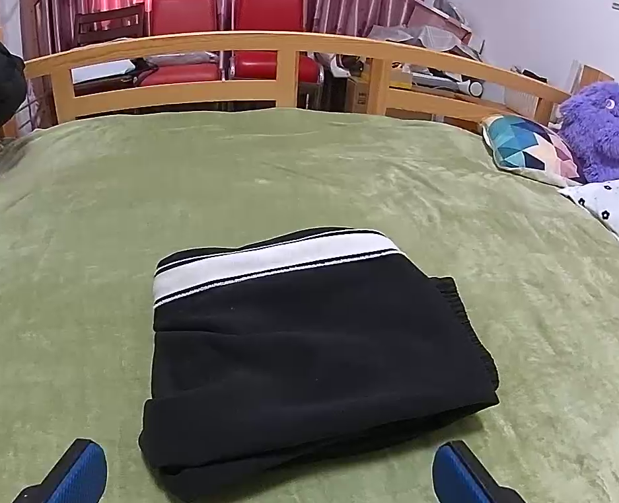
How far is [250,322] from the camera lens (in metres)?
0.39

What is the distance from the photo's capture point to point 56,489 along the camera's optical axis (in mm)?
69

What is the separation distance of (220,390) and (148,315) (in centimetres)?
19.1

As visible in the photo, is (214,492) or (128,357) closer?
(214,492)

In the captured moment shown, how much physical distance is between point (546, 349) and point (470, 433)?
20.0cm

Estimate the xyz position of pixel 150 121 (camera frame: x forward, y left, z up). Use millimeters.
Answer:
(1017, 418, 370)

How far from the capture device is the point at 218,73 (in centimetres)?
174.6

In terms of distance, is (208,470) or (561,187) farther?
(561,187)

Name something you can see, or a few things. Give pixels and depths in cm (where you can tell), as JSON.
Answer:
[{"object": "purple plush toy", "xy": [607, 129]}, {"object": "patterned cushion", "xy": [528, 149], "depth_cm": 104.4}, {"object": "wooden bed rail", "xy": [211, 49], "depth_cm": 101.3}]

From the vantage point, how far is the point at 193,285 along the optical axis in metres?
0.41

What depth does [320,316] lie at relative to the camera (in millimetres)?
407

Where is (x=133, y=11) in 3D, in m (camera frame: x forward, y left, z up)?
(1.893, 0.941, 1.441)

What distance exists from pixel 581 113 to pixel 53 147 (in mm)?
1623

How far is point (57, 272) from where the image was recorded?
506 mm

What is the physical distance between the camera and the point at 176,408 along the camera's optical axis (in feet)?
0.95

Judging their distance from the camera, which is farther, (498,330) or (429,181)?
(429,181)

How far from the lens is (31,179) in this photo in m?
0.78

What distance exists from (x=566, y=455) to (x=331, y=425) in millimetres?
283
